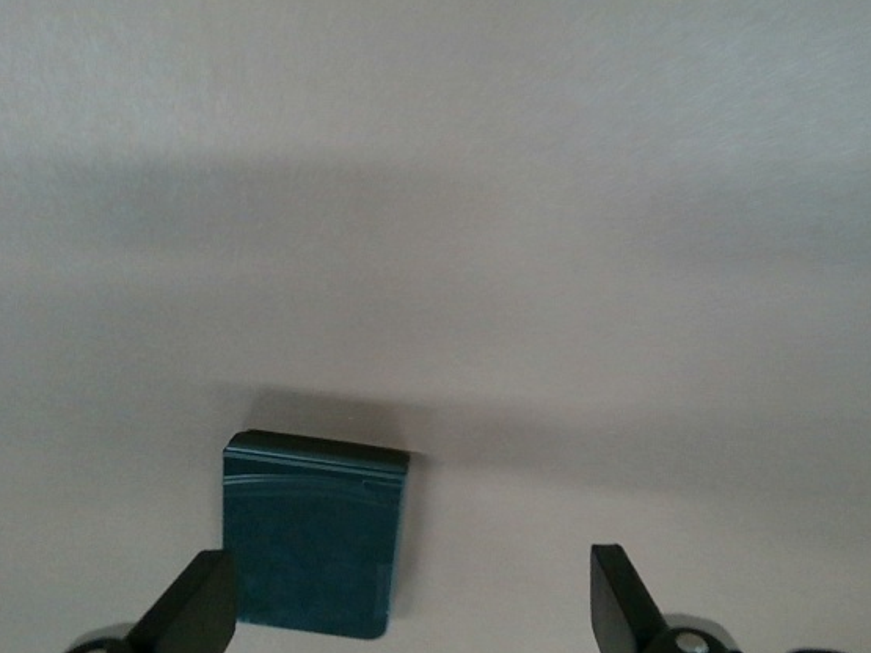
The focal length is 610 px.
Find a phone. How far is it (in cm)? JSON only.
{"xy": [317, 547], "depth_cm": 24.4}
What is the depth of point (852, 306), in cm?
22.4
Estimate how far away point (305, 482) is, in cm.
23.6
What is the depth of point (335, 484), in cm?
23.5
